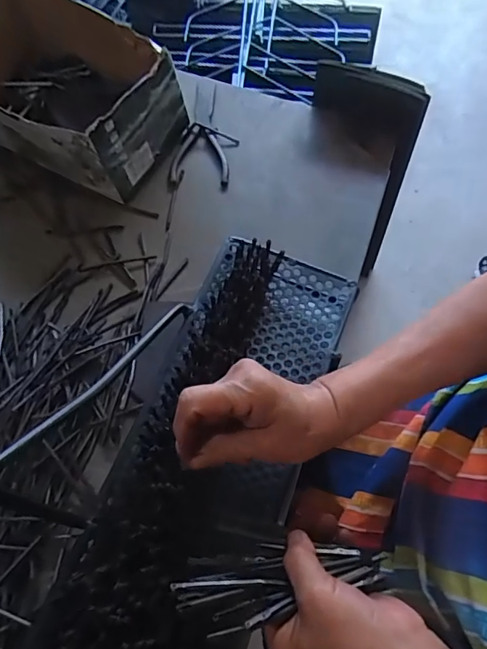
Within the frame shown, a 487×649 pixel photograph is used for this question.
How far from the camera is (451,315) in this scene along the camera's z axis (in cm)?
33.9

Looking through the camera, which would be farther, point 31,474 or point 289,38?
point 289,38

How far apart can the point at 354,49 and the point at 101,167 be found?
3.809ft

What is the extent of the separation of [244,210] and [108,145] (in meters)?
0.182

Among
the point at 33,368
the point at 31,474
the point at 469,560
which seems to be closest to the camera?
the point at 469,560

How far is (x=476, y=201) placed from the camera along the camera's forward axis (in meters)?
1.485

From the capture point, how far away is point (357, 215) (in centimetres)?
63.9

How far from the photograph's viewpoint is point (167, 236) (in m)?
0.626

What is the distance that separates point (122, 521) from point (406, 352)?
0.250 metres

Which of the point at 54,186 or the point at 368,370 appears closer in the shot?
the point at 368,370

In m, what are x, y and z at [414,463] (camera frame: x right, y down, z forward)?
(0.143, 0.116, 0.378)

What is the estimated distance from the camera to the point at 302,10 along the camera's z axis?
5.076 feet

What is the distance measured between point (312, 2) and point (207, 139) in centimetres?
117.4

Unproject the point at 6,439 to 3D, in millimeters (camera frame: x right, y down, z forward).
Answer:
(-240, 119, 472)

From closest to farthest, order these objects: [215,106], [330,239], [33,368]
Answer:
[33,368] < [330,239] < [215,106]

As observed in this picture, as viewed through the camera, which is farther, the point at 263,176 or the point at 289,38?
the point at 289,38

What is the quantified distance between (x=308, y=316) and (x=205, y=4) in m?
1.553

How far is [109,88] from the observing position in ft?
2.375

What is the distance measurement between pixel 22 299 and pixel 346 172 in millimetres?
460

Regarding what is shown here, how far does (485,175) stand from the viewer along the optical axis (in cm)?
148.5

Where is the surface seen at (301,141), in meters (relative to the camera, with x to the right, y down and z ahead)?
(0.085, -0.261, 0.711)

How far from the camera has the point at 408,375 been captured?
1.095 feet

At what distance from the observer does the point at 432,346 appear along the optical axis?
0.335m
